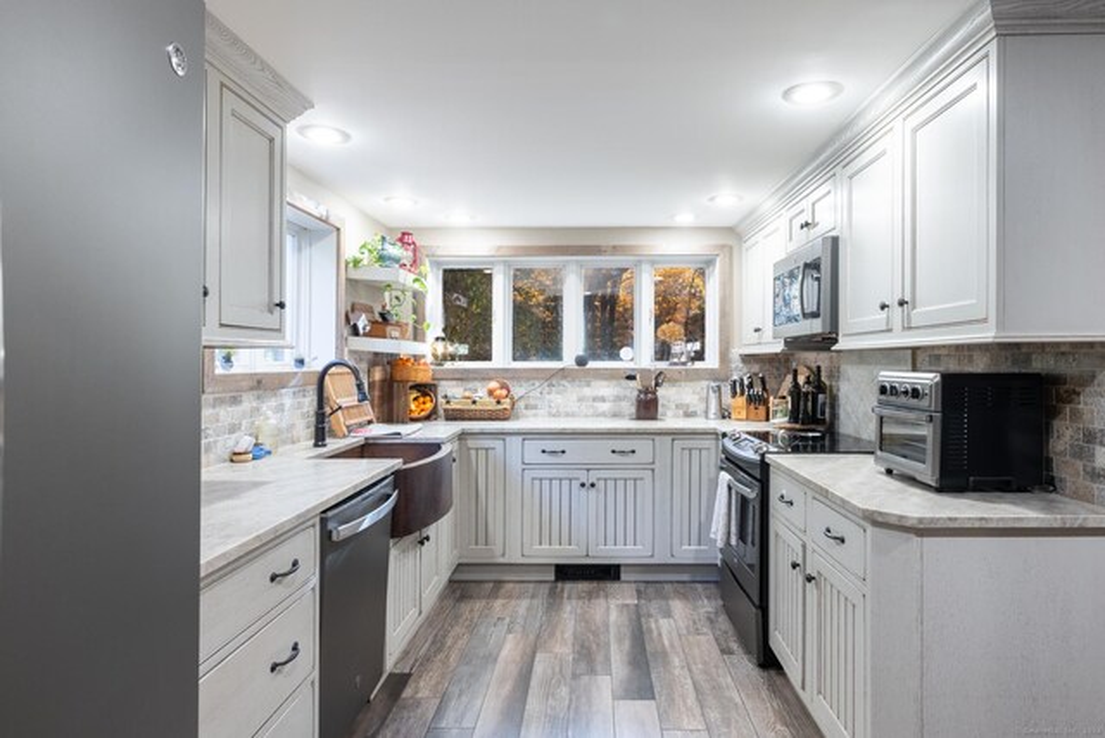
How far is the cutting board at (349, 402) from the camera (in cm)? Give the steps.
Edge pixels: (343, 366), (343, 437)
Real size: about 37.7 cm
Size in the image = 437 - 366 = 71 px
Focal length: about 580 px
Depth = focal length * real size / size in the image = 580 * 37.7 / 71 = 308.0 cm
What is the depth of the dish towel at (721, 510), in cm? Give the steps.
Edge pixels: (727, 473), (717, 548)
Real size: about 38.3 cm
Size in the image = sqrt((727 - 717)^2 + (548 - 473)^2) = 76 px
Depth = focal length * real size / size in the image = 580 * 38.3 / 76 = 292.3 cm
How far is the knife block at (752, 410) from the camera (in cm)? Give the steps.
Edge pixels: (730, 407), (770, 410)
Real size: about 26.2 cm
Size in the image = sqrt((770 - 730)^2 + (410 - 407)^2) = 40 px
Depth = focal length * real size / size in the image = 580 * 26.2 / 40 = 379.9 cm
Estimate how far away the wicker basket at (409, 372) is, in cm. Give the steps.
Edge pixels: (390, 373), (433, 373)
Real size: about 27.9 cm
Size in the image = 433 - 390 = 43 px
Depth = focal length * real size / size in the image = 580 * 27.9 / 43 = 376.3 cm
